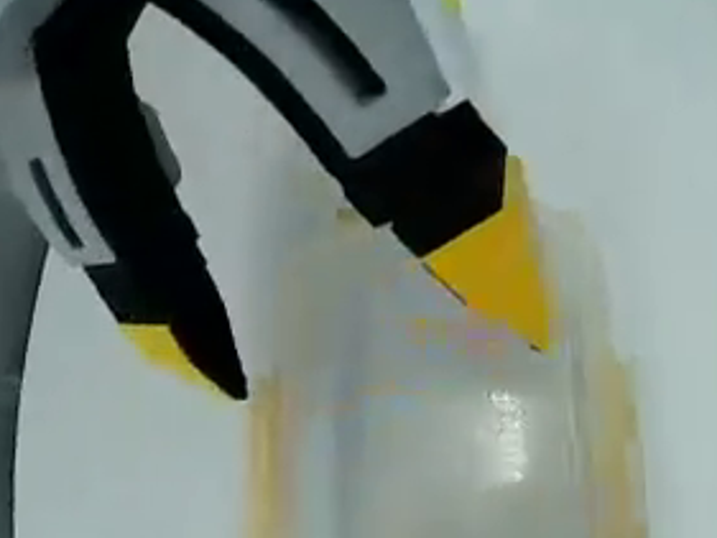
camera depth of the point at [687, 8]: 279 millimeters.
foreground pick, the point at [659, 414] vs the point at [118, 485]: The point at [659, 414].
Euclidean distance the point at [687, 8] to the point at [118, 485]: 451 millimeters.
